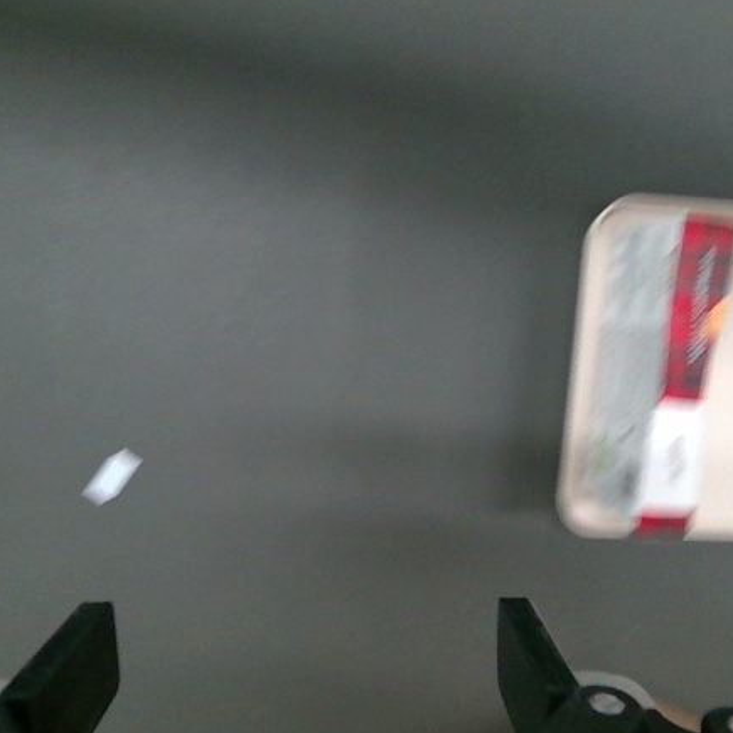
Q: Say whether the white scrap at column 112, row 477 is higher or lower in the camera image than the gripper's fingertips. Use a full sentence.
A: The white scrap at column 112, row 477 is higher in the camera image.
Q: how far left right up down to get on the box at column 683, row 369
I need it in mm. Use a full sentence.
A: The gripper is lined up with the box at column 683, row 369 once it moves 252 millimeters right and 19 millimeters up.
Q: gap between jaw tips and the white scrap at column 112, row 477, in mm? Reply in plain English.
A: Distance from the fingertips to the white scrap at column 112, row 477: 381 millimeters.
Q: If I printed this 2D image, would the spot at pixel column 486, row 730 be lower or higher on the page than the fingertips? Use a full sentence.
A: In the 2D image, the spot at pixel column 486, row 730 appears lower than the fingertips.
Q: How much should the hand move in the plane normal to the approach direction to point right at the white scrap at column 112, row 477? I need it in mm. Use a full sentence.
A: In gripper coordinates, pointing the fingers straight at the white scrap at column 112, row 477 calls for a shift of 170 millimeters left and 68 millimeters down.
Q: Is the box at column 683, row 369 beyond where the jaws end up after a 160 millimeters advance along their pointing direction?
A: yes
